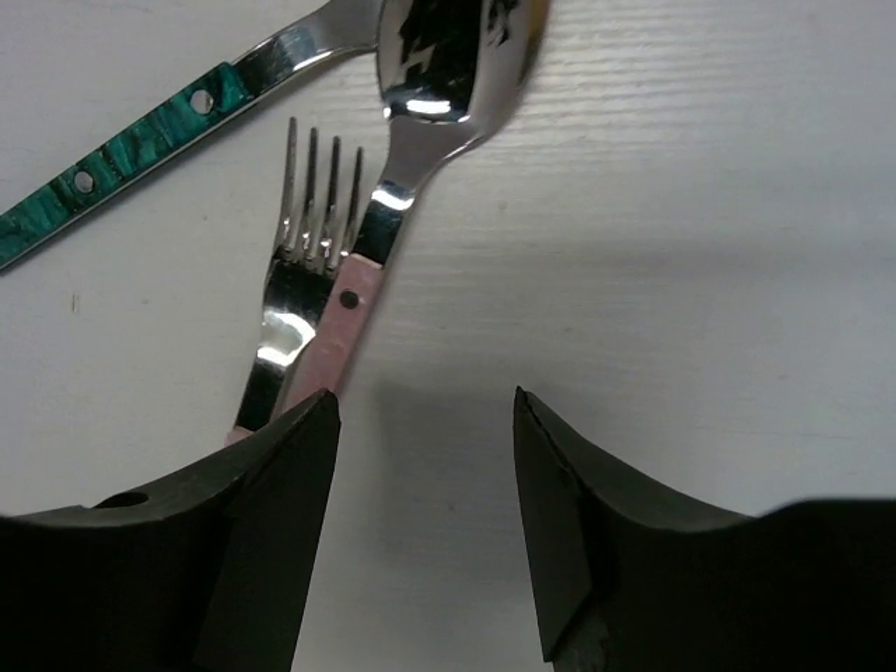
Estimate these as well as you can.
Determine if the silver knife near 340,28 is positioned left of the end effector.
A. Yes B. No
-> A.
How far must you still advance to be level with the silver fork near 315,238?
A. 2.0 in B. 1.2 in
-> A.
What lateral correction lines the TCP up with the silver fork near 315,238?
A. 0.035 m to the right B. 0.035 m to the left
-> B.
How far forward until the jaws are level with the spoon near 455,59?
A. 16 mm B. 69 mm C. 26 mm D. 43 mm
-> B.
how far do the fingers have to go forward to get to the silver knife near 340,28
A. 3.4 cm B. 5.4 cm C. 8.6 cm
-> C.
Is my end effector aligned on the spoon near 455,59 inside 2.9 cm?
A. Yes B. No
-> B.
